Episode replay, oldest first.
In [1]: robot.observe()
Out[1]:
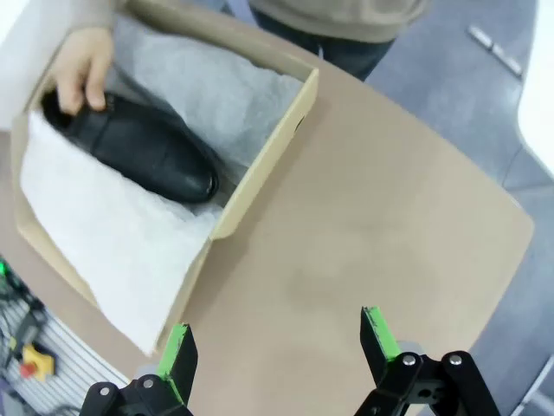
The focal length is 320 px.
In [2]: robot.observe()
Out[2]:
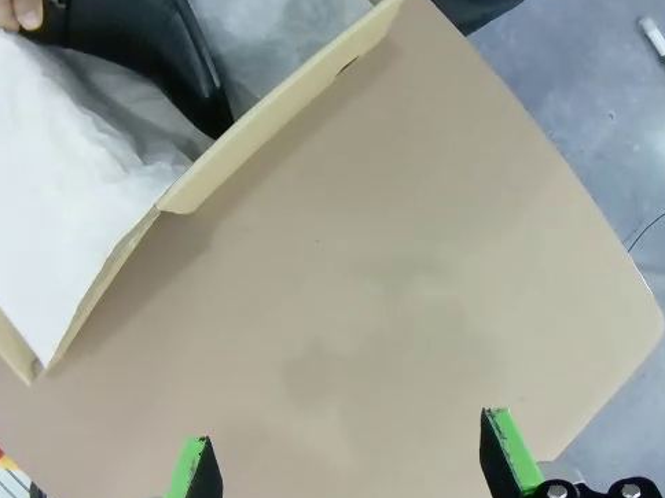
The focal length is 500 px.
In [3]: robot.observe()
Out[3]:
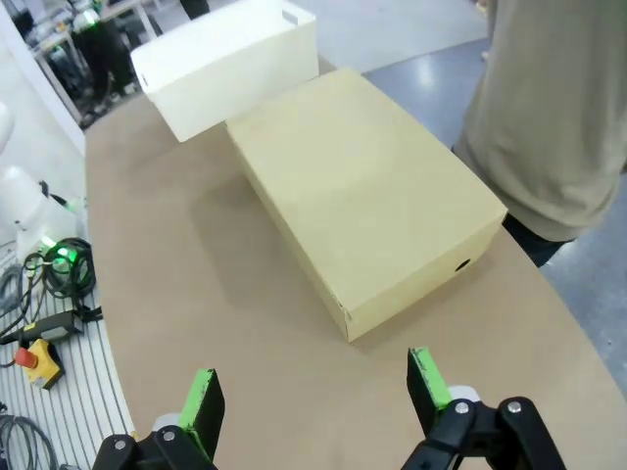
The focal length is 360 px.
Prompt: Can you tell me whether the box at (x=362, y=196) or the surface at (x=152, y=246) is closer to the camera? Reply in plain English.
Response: The box at (x=362, y=196), I think.

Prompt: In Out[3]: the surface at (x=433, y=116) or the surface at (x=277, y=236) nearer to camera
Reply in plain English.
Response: The closer one is the surface at (x=277, y=236).

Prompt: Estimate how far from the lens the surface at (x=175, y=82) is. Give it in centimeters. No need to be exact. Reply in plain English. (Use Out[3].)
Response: The depth is 52cm.

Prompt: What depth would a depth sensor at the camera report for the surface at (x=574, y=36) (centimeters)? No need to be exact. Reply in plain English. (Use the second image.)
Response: I'd estimate 121cm.

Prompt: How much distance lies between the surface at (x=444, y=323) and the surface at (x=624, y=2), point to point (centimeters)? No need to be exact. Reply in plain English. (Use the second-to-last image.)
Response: Looks like 141cm.

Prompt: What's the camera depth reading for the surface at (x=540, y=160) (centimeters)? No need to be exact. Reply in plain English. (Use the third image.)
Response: The camera is 42cm from the surface at (x=540, y=160).

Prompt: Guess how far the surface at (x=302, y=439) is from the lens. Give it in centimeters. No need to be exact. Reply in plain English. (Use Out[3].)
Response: Maybe 37cm.

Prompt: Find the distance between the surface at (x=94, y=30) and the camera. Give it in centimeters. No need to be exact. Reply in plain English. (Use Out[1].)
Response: Roughly 28cm from the viewpoint.

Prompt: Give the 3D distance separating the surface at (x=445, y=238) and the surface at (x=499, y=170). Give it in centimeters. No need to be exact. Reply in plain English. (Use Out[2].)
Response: It comes to 6cm.

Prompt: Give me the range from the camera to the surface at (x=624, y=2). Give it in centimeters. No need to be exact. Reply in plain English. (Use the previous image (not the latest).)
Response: Its depth is about 118cm.

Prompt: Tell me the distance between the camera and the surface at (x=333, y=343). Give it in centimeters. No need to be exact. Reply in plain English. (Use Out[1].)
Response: Roughly 41cm from the viewpoint.

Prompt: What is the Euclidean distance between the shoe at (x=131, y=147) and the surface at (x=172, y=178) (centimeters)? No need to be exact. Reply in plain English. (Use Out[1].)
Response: 6cm or so.

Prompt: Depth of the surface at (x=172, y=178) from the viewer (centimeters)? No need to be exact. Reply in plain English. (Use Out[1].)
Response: Depth: 31cm.

